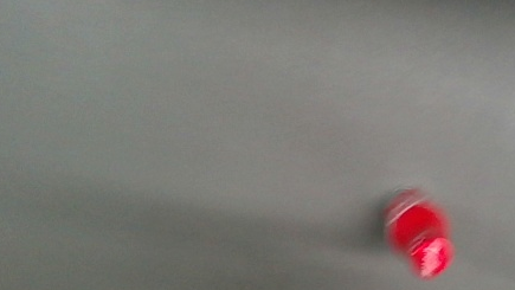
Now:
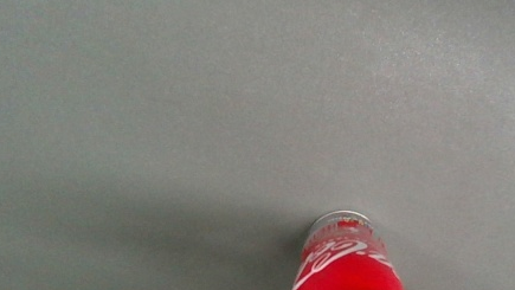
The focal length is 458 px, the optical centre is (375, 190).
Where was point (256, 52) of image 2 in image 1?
[341, 101]
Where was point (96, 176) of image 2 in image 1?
[254, 179]
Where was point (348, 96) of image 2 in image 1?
[396, 123]
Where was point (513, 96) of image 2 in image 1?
[496, 116]
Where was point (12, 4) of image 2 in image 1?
[207, 85]
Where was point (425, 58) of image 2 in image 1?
[441, 97]
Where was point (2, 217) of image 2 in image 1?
[205, 205]
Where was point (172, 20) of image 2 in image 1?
[293, 87]
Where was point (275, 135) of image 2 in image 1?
[355, 149]
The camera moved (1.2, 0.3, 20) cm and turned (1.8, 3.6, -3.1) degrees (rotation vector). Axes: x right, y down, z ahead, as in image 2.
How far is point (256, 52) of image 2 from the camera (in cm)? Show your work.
Match in image 1: (341, 101)
Lens distortion: small
Without the rotation = (341, 101) rotated by (-1.8, -3.6, 3.1) degrees = (317, 113)
Shift in x = 317 - 256 = 61 px
Pixels from centre = 317 - 375 = -58 px
Depth = (focal length · move right - pixels from centre · move ahead) / shift = (458 · 1.2 - (-58) · 20) / 61 = (549.6 - (-1160)) / 61 = 1709.6 / 61 = 28.0 cm
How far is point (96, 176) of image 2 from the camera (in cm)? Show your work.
Match in image 1: (254, 179)
Lens distortion: small
Without the rotation = (254, 179) rotated by (-1.8, -3.6, 3.1) degrees = (223, 186)
Shift in x = 223 - 96 = 127 px
Pixels from centre = 223 - 375 = -152 px
Depth = (focal length · move right - pixels from centre · move ahead) / shift = (458 · 1.2 - (-152) · 20) / 127 = (549.6 - (-3040)) / 127 = 3589.6 / 127 = 28.3 cm
